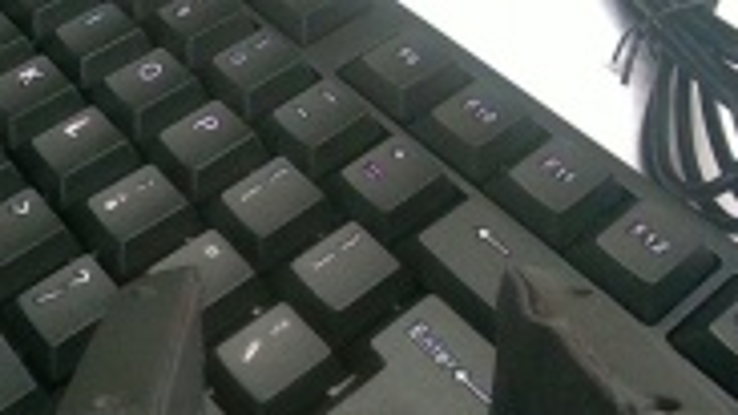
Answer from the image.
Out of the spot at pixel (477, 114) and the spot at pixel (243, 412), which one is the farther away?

the spot at pixel (477, 114)

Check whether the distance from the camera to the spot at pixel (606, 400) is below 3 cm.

no

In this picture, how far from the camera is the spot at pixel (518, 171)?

around 15.6 cm

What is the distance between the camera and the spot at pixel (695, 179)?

around 18.3 cm

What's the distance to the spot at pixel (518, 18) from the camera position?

around 22.0 cm

